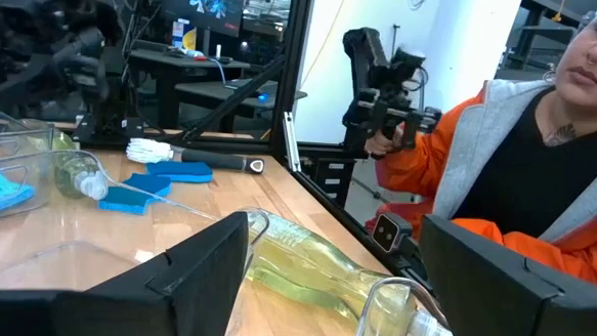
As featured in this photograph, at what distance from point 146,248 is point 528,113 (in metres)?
0.60

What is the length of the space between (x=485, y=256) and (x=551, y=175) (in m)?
0.53

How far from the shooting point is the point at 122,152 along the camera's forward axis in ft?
2.24

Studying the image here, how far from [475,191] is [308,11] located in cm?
51.8

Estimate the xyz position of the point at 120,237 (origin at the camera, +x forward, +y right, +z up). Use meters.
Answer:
(0.416, -0.223, -0.086)

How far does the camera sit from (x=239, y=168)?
0.70m

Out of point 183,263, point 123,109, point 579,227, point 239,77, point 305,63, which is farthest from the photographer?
point 239,77

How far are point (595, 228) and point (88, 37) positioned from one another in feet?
2.45

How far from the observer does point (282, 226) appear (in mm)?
386

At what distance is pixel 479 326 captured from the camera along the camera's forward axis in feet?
0.25

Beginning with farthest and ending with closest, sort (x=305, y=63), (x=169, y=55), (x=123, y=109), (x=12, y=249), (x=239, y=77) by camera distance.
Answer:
(x=239, y=77) > (x=169, y=55) > (x=305, y=63) > (x=123, y=109) > (x=12, y=249)

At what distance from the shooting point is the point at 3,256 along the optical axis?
13.66 inches

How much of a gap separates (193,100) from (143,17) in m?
0.55

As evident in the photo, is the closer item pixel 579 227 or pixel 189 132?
pixel 579 227

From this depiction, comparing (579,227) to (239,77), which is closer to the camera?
(579,227)

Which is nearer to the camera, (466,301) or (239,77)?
(466,301)

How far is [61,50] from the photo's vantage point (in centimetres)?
42.9

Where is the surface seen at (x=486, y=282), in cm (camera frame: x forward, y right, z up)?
(7.3, 4.2, -2.6)

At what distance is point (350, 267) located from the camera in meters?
0.35

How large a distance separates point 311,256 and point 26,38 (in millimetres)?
441

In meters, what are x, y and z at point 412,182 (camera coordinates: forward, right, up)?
(0.657, 0.227, -0.030)

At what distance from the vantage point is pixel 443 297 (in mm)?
91

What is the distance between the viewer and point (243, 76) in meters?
1.75
